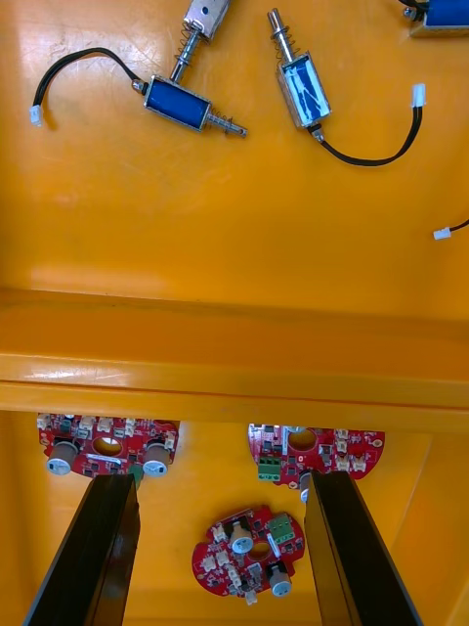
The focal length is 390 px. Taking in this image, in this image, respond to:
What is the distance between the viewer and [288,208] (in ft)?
0.702

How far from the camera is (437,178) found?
0.210 meters

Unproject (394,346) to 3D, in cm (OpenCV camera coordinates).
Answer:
(9.2, 2.3, 20.7)

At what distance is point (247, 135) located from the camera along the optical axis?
0.199 meters

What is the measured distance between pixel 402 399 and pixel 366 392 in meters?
0.019

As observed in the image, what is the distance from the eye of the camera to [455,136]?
20.2 centimetres

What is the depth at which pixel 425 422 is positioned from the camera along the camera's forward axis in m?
0.191

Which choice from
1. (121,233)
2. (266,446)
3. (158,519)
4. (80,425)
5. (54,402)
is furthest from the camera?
(158,519)

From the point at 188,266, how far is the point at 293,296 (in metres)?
0.066

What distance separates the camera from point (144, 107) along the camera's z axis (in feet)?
0.631

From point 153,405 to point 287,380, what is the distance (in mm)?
64

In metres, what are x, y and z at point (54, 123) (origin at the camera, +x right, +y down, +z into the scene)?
(-0.087, -0.092, 0.194)

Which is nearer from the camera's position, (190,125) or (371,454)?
(190,125)

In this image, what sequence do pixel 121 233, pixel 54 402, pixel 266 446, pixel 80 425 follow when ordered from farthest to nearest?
1. pixel 266 446
2. pixel 80 425
3. pixel 121 233
4. pixel 54 402

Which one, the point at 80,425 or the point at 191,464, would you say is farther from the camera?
the point at 191,464

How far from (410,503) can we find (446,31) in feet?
1.013

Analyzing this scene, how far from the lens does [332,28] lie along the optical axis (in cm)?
18.2

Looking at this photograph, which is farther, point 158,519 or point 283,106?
point 158,519

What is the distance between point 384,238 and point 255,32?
127mm

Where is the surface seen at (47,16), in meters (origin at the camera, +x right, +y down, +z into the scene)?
(-0.083, -0.134, 0.177)

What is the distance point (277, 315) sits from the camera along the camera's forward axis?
0.231 m

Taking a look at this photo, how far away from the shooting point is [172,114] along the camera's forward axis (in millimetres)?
182

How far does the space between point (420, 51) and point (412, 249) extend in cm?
10.1
